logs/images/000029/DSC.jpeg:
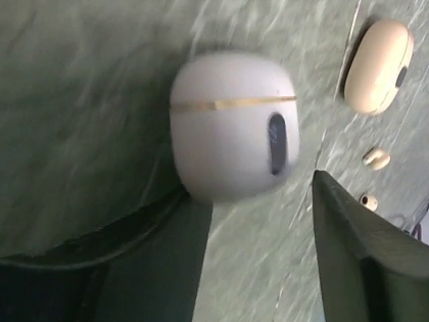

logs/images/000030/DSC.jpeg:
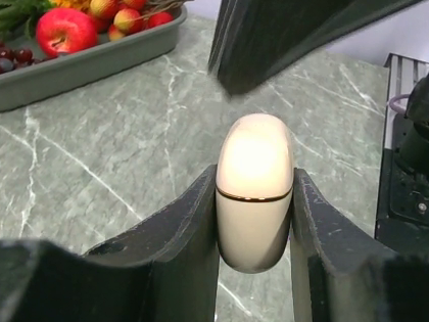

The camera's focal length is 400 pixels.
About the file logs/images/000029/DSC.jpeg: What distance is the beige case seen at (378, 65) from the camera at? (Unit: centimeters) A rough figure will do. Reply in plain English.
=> The picture puts the beige case seen at (378, 65) at a depth of 20 cm.
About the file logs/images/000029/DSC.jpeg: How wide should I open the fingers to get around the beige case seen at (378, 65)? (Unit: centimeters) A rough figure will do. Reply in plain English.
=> In reality, the beige case seen at (378, 65) is 3 cm wide.
